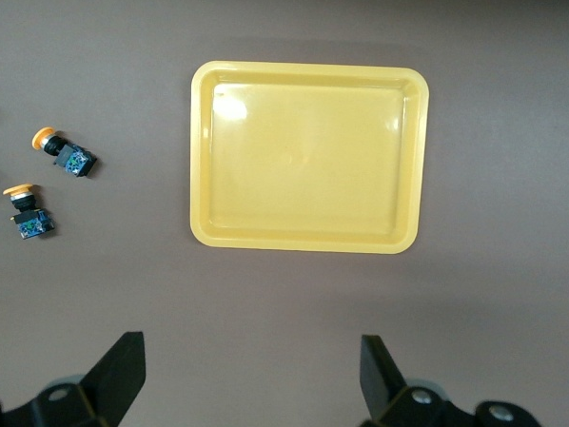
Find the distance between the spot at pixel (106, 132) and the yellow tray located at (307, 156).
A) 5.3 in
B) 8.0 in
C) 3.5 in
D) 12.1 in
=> D)
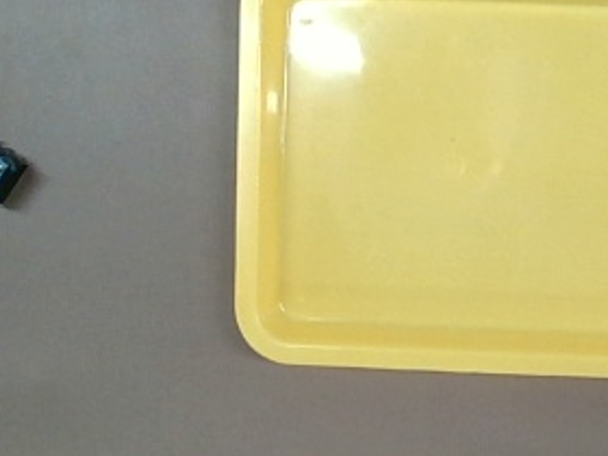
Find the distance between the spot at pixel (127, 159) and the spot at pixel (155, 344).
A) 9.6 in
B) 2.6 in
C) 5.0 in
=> C)
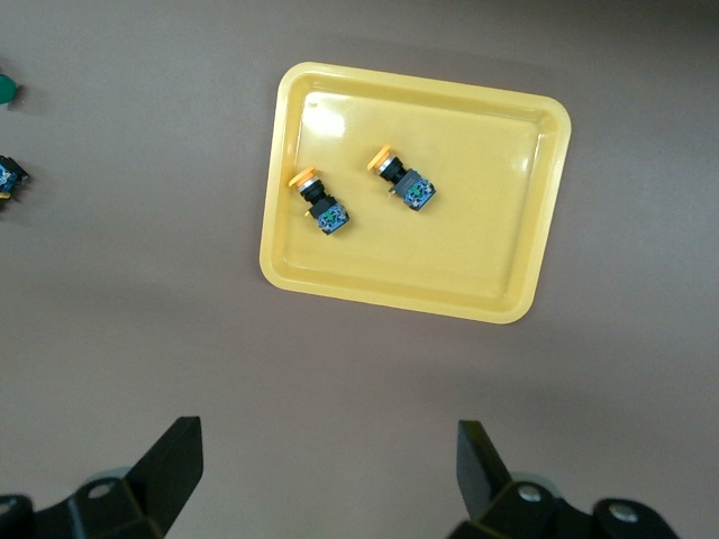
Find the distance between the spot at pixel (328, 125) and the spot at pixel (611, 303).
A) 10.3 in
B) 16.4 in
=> B)
